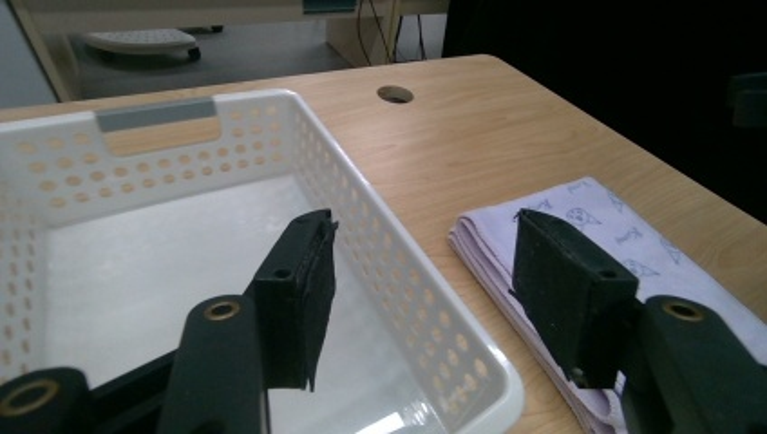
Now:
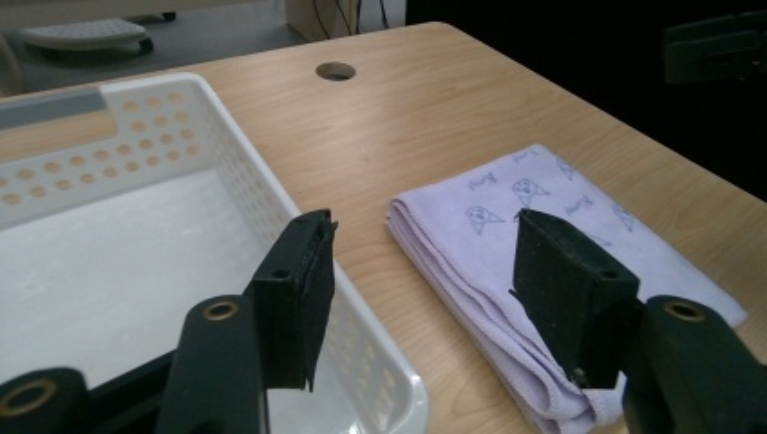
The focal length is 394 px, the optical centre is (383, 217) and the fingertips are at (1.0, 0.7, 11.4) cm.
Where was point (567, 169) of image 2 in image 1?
[617, 201]
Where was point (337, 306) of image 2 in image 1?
[425, 302]
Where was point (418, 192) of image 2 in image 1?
[482, 212]
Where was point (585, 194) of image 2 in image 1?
[634, 226]
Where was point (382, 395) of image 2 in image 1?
[468, 385]
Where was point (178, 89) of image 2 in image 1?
[277, 103]
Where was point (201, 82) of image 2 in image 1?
[297, 98]
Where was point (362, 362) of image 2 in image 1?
[448, 354]
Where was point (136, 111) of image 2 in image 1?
[239, 119]
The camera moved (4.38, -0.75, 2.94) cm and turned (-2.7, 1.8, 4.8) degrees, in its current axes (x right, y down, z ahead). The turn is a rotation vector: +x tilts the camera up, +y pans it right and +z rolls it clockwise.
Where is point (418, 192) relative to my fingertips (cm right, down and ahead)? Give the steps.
In image 1: (482, 212)
Lens distortion: small
With the camera's turn undone = (482, 212) rotated by (2.7, -1.8, -4.8) degrees = (468, 186)
Shift in x = 468 − 418 = 50 px
Pixels from centre = 468 − 383 = 85 px
Depth = (focal length × move right − pixels from centre × move ahead) / shift = (394 × 4.38 − 85 × 2.94) / 50 = (1725.72 − 249.9) / 50 = 1475.82 / 50 = 29.5 cm
Right of the camera = (x − centre x) × depth / focal length = (418 − 383) × 29.5 / 394 = 2.6 cm
Down from the camera = (y − centre y) × depth / focal length = (192 − 217) × 29.5 / 394 = -1.9 cm
From the fingertips = (right, down, depth) − fingertips = (2.6, -1.9, 29.5) − (1.0, 0.7, 11.4) = (1.6, -2.6, 18.1) cm
Would the fingertips close on that exact spot? no
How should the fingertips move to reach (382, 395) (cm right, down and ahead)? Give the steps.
In image 1: (468, 385)
Lens distortion: small
With the camera's turn undone = (468, 385) rotated by (2.7, -1.8, -4.8) degrees = (466, 356)
Shift in x = 466 − 382 = 84 px
Pixels from centre = 466 − 383 = 83 px
Depth = (focal length × move right − pixels from centre × move ahead) / shift = (394 × 4.38 − 83 × 2.94) / 84 = (1725.72 − 244.02) / 84 = 1481.7 / 84 = 17.6 cm
Right of the camera = (x − centre x) × depth / focal length = (382 − 383) × 17.6 / 394 = 0.0 cm
Down from the camera = (y − centre y) × depth / focal length = (395 − 217) × 17.6 / 394 = 8.0 cm
From the fingertips = (right, down, depth) − fingertips = (0.0, 8.0, 17.6) − (1.0, 0.7, 11.4) = (-1.0, 7.3, 6.2) cm
Would the fingertips close on that exact spot? no
